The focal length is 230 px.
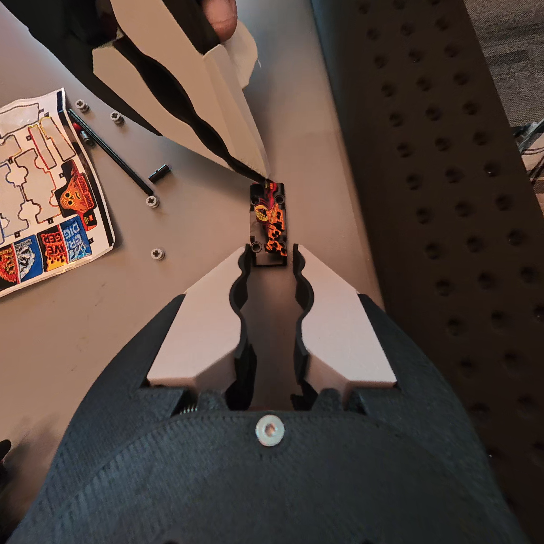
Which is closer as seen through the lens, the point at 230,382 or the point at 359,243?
the point at 230,382

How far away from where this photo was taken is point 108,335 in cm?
15.0

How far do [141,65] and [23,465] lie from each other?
23.8 cm

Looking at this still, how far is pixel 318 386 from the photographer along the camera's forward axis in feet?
0.234

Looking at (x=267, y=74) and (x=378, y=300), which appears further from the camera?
(x=267, y=74)

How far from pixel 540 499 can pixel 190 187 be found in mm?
260

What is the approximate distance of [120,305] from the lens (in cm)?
15.3

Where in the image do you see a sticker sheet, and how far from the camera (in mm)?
(44,191), 166 mm

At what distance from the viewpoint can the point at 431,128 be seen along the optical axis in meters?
0.142

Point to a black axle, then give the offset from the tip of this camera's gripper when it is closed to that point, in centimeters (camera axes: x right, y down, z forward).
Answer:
[112,153], offset (-11.6, -7.1, 1.4)

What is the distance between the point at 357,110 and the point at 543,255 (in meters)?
0.138

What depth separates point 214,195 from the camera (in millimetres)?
162

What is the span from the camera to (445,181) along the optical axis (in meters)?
0.137

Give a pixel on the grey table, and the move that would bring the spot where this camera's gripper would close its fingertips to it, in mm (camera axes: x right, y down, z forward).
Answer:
(118, 323), offset (-102, 50, -1)

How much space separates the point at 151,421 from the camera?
0.177 ft

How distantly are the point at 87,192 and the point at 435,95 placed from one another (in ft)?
0.802

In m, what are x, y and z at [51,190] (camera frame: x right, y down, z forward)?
(-0.160, -0.060, 0.166)

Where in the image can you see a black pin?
(159, 173)

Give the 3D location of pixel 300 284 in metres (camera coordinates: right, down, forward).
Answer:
(0.013, 0.006, 0.104)

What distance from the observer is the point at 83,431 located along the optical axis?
5.2cm

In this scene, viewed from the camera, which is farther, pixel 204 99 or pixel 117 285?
pixel 117 285

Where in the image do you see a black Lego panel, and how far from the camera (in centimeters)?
(255, 235), 15.1 centimeters
